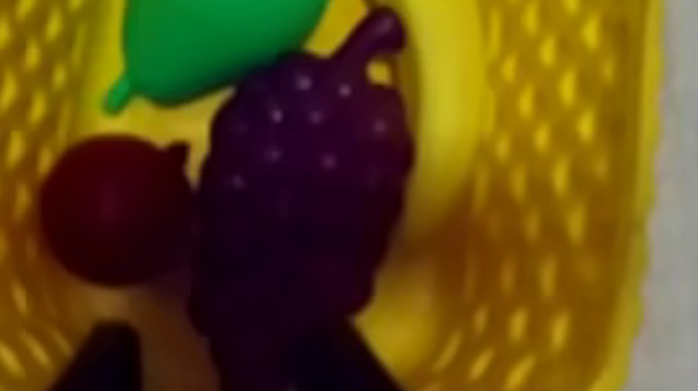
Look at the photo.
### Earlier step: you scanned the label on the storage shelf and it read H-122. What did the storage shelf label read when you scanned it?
H-122

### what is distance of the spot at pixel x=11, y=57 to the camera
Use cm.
26.6 cm

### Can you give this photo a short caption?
Toy produce in a yellow basket

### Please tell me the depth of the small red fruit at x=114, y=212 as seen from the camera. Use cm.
28.2 cm

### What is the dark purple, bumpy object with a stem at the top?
A toy bunch of grapes

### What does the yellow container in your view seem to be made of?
Plastic

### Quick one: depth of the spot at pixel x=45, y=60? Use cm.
28.5 cm

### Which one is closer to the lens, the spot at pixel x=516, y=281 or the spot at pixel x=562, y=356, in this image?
the spot at pixel x=562, y=356

